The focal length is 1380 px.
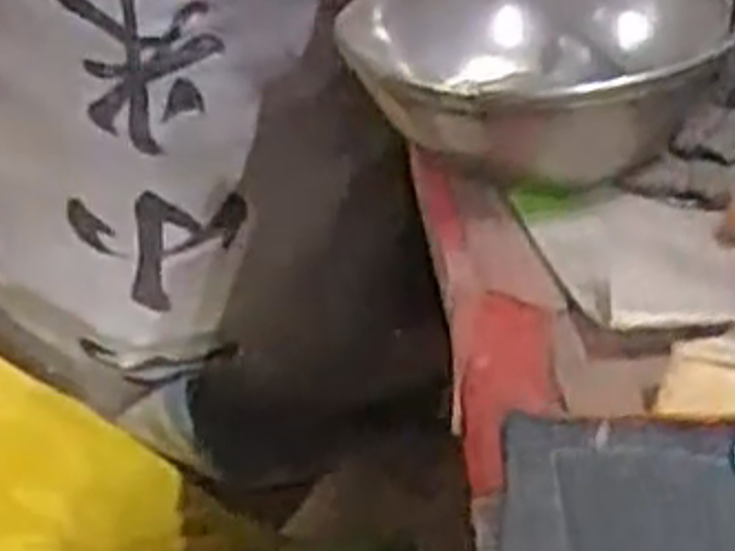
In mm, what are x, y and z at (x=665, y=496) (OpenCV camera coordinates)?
(84, 63, 385)

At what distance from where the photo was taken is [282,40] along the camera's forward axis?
0.926 metres

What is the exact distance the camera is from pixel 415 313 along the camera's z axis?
38.15 inches

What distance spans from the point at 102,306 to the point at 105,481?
12.4 cm

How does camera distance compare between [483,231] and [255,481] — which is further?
[255,481]

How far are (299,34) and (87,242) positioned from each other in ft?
0.687

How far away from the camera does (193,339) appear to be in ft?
3.285

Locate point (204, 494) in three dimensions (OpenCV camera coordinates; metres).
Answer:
(-0.112, 0.153, 0.984)

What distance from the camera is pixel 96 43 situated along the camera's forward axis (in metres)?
0.890

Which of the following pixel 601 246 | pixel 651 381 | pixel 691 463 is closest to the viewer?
pixel 691 463

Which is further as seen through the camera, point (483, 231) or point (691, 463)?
point (483, 231)

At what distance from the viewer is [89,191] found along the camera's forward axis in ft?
3.139

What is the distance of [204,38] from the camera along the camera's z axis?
91.1 centimetres

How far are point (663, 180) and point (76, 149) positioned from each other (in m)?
0.508

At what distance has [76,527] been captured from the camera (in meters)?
0.912

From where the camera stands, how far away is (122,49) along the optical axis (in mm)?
896

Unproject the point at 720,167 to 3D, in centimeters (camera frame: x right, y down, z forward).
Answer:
(13.9, -4.3, 53.4)

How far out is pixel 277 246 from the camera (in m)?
0.955

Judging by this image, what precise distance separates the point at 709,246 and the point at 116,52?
0.499m

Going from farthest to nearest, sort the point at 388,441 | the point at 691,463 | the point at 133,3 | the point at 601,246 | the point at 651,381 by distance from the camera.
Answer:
the point at 388,441 → the point at 133,3 → the point at 601,246 → the point at 651,381 → the point at 691,463

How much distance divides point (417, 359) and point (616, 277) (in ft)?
1.633

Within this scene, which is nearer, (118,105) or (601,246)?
(601,246)

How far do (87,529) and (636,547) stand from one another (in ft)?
2.049
